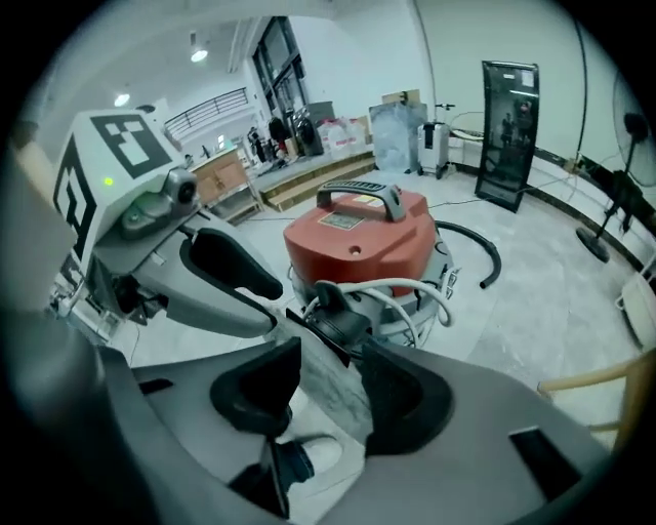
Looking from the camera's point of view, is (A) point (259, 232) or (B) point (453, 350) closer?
(B) point (453, 350)

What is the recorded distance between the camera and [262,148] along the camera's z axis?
482.9cm

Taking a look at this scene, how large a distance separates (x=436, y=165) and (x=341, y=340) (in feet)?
6.16

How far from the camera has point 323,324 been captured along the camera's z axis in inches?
6.18

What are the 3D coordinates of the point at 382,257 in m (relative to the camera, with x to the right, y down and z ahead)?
(0.054, -0.006, 0.158)

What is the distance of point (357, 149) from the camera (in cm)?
209.2

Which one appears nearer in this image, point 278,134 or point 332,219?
point 332,219

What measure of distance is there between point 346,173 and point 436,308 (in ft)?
6.31

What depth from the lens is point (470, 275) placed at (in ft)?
1.79

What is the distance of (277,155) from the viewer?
4.67 metres

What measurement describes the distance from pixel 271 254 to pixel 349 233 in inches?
37.39

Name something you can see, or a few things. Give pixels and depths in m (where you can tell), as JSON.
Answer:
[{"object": "black hose", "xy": [496, 260]}, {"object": "white cord", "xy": [418, 285]}, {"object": "red vacuum cleaner", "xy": [360, 242], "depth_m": 0.167}, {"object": "grey dust bag", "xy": [331, 377]}, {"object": "black inlet", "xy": [337, 313], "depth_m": 0.162}]

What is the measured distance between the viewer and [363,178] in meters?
1.71

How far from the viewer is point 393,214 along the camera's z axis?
0.18 m

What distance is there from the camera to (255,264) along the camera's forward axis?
13.6 centimetres

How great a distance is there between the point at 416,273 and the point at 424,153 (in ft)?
5.85

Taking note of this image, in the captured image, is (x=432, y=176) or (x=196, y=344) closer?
(x=196, y=344)

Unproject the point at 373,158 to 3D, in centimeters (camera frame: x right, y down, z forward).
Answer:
(64.7, -163.3, 207.0)
